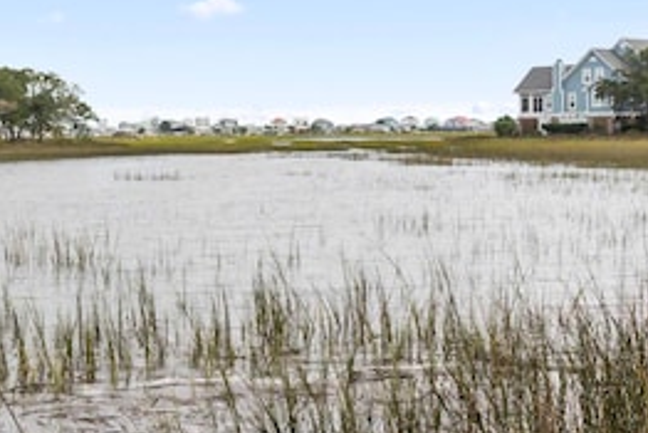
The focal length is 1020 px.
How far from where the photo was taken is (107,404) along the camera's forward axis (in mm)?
8775

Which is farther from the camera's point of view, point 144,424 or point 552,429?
point 144,424

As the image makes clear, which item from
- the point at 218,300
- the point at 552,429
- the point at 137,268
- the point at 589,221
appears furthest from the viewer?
the point at 589,221

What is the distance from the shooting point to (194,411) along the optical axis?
8.51m

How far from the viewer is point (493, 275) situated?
16542 millimetres

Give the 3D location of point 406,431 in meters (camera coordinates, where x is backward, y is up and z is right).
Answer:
(-7.59, -1.54, 0.57)

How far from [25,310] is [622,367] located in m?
8.39

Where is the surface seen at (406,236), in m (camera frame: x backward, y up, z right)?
(-22.39, -0.41, 1.73)

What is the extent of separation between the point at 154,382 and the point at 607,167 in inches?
1824

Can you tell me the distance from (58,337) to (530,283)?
25.8 feet

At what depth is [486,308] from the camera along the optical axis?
44.1 feet

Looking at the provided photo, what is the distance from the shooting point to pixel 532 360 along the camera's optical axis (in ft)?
25.3

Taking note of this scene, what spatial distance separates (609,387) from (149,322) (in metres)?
6.35

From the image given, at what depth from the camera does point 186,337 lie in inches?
460

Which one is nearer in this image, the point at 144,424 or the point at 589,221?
the point at 144,424

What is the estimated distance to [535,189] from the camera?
1462 inches

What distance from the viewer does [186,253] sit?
1918 cm

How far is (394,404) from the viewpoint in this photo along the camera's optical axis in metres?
7.72

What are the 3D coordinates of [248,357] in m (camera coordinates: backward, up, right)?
(-10.57, -1.45, -0.79)

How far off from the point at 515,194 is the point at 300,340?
2458 cm

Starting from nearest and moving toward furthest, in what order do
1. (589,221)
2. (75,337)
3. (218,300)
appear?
(75,337) < (218,300) < (589,221)

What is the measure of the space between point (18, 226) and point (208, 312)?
11902 millimetres

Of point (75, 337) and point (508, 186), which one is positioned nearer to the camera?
point (75, 337)
